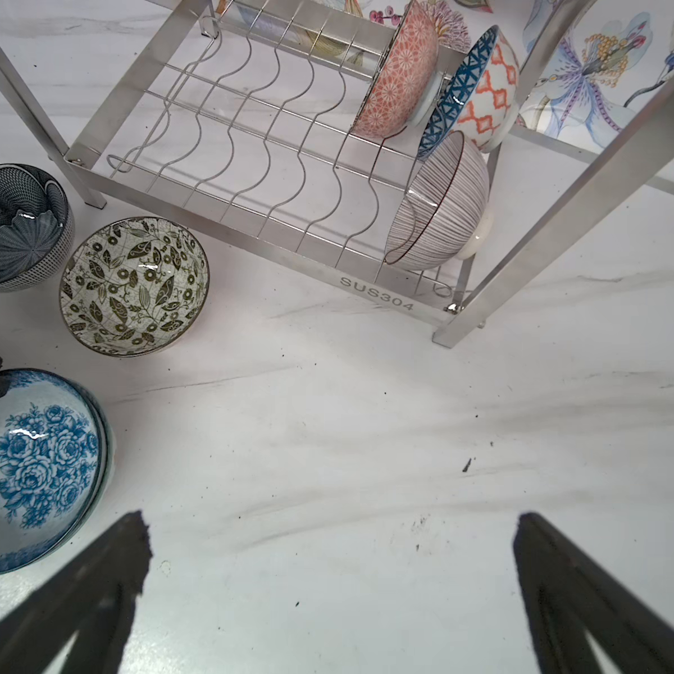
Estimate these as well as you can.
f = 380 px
| the striped bowl at (445, 200) side relative to gripper (left/right) | right |
| fingertips → the racked leaf bowl at (137, 277) | 326 mm |
| vertical aim offset for the pink bowl at (407, 66), gripper frame | up 123 mm |
| side offset from the gripper to the pink bowl at (407, 66) | right 73 mm |
| the pink bowl at (407, 66) along-axis offset from the gripper tips | 317 mm |
| the striped bowl at (445, 200) forward offset from fingertips along the approach axis | 210 mm |
| vertical fingertip jog to the striped bowl at (445, 200) in wrist frame | up 38 mm |
